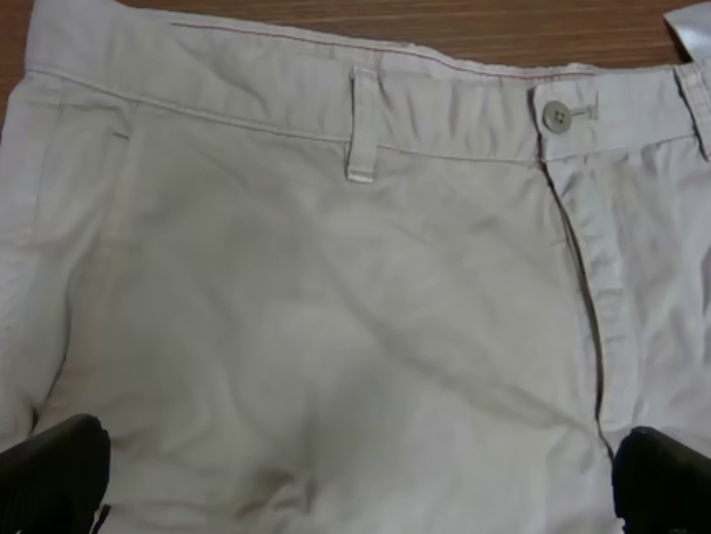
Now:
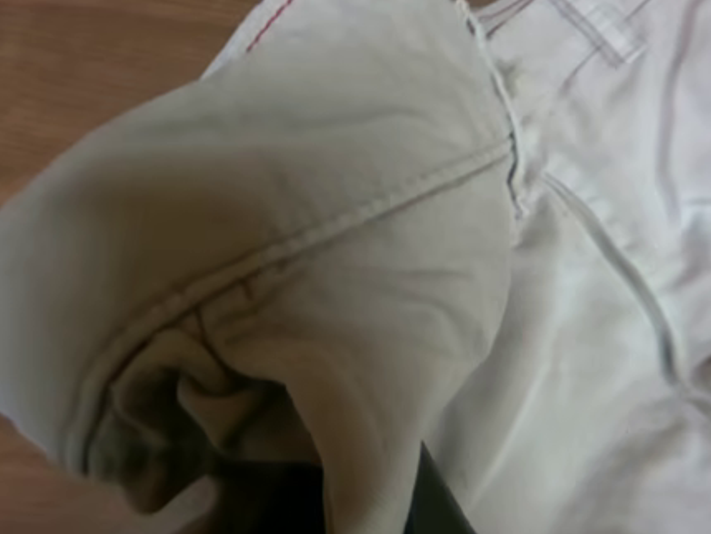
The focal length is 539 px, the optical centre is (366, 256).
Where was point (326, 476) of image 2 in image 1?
on the gripper
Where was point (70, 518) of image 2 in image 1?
out of view
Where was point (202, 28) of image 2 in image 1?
out of view
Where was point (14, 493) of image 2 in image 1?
out of view
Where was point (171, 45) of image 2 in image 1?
out of view
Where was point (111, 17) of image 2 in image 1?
out of view
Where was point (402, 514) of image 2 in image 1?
on the gripper
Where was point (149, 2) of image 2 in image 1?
out of view
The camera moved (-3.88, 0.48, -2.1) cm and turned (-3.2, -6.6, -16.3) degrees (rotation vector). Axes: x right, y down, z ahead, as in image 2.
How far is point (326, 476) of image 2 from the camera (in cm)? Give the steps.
Same point in image 1: it moves with the camera, so can't triangulate
Depth: about 7.1 cm
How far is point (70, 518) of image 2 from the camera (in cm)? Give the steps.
Same point in image 1: out of view, so can't triangulate
Depth: about 25.4 cm
